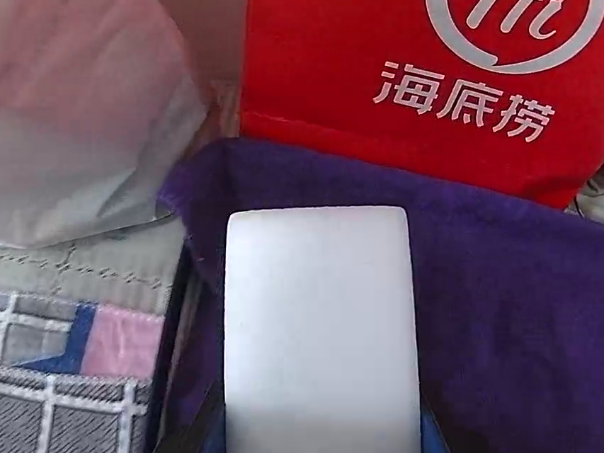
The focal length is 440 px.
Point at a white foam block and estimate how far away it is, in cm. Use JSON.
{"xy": [319, 313], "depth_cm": 10.5}
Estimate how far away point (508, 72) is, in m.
0.18
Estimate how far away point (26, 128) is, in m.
0.12
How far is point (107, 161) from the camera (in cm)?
17.7
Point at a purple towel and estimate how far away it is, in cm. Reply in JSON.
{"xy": [551, 325], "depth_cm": 24.7}
